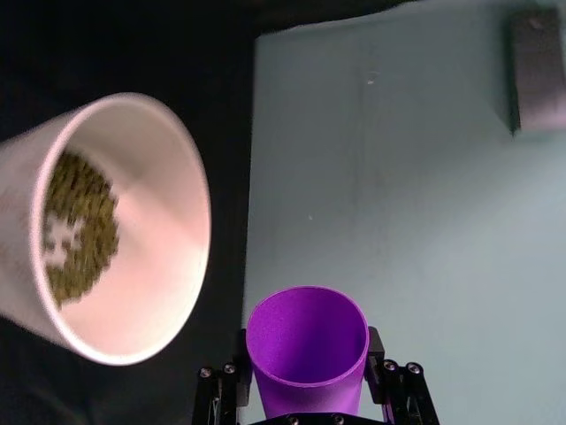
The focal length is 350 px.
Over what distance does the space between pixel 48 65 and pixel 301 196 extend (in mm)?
630

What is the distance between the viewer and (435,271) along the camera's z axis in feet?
2.360

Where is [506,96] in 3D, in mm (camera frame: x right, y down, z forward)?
(477, -247, 735)

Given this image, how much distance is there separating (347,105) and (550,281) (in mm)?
550

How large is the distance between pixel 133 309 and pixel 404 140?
702 millimetres

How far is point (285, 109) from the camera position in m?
0.853

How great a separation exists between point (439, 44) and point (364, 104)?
0.213m

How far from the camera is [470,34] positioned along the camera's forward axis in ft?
2.522

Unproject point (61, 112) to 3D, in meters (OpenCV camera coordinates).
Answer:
(-0.141, -0.065, 0.221)

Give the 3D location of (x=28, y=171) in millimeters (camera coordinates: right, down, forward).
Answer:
(-94, -15, 127)

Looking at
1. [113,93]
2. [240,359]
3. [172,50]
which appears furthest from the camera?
[172,50]

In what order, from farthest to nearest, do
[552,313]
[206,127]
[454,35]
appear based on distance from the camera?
[454,35] → [552,313] → [206,127]

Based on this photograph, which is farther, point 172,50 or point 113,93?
point 172,50

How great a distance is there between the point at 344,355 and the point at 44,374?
0.182 m

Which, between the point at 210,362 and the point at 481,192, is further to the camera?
the point at 481,192

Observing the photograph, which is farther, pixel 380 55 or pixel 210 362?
pixel 380 55

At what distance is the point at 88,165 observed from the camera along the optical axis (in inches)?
8.34

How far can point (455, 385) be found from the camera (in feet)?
2.237

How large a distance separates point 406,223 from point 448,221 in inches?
3.35

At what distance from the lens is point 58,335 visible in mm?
135

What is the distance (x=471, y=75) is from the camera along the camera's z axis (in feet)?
2.479

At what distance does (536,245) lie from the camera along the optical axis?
68.1 centimetres

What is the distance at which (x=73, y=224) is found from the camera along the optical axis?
8.36 inches
